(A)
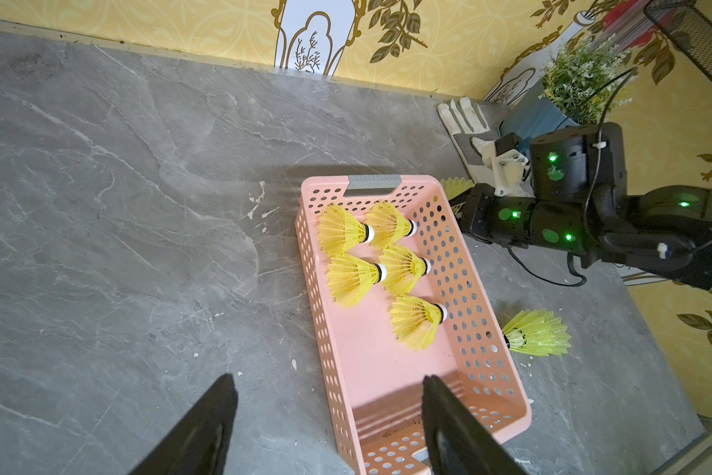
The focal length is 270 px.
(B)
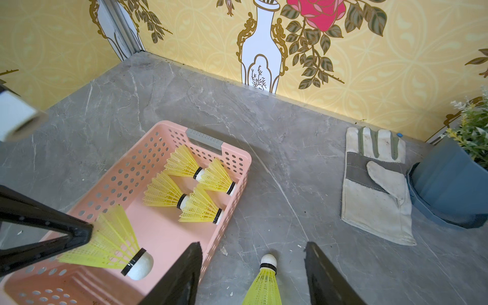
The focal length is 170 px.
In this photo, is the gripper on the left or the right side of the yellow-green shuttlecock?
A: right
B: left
A: right
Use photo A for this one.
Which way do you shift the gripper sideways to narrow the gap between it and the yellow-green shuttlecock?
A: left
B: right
B: right
